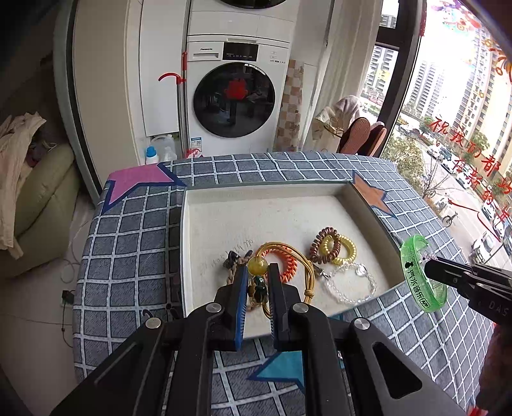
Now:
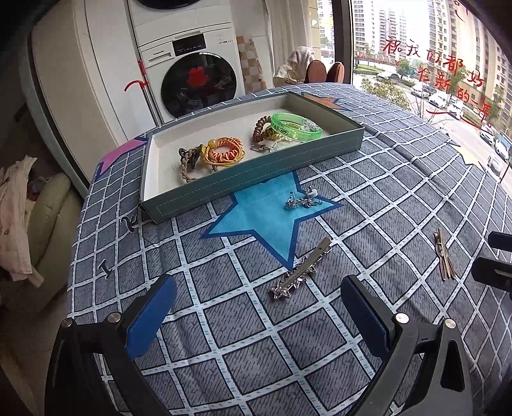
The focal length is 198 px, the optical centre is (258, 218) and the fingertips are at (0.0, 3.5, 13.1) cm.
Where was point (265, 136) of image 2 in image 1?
[324, 259]
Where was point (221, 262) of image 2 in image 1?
[266, 404]
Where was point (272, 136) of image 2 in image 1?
[332, 260]
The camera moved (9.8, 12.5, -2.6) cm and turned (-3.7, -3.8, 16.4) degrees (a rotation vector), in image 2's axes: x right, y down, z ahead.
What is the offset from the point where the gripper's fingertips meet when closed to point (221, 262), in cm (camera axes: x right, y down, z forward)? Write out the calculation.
In image 1: (266, 404)
Lens distortion: too large to triangulate
Depth ~ 16.3 cm
Right of the camera = (x - centre x) * depth / focal length = (221 - 258) * 16.3 / 198 = -3.0 cm
Down from the camera = (y - centre y) * depth / focal length = (262 - 218) * 16.3 / 198 = 3.6 cm
From the fingertips = (right, down, depth) - fingertips = (-3.0, 3.6, 16.3) - (0.0, 3.5, 13.1) = (-3.0, 0.1, 3.2) cm
Would the fingertips close on that exact spot? no
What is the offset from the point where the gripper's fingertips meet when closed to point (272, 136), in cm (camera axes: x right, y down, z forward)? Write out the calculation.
In image 1: (332, 260)
Lens distortion: too large to triangulate
Depth ~ 26.8 cm
Right of the camera ~ 2.0 cm
Down from the camera ~ -11.9 cm
From the fingertips = (right, down, depth) - fingertips = (2.0, -11.9, 26.8) - (0.0, 3.5, 13.1) = (2.0, -15.4, 13.7) cm
Would the fingertips close on that exact spot? no
